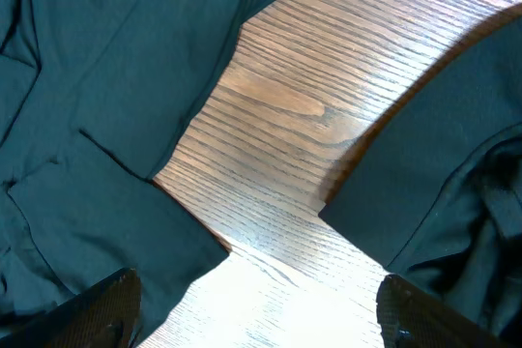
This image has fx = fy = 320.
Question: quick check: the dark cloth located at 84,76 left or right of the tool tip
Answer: It's left for the dark cloth located at 84,76.

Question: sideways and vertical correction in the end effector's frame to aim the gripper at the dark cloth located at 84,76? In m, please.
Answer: It's 0.134m left and 0.035m up in the gripper's frame.

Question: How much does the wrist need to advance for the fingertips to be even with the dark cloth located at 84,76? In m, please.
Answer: That'd be 0.174m.

